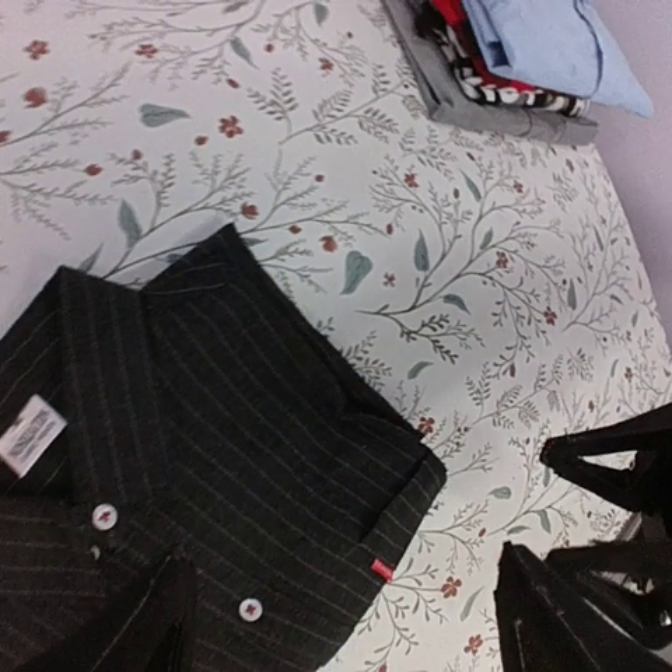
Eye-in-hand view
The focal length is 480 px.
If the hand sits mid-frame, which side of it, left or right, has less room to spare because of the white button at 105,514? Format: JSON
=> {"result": "left"}
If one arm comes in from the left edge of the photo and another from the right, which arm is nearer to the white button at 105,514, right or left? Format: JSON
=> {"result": "left"}
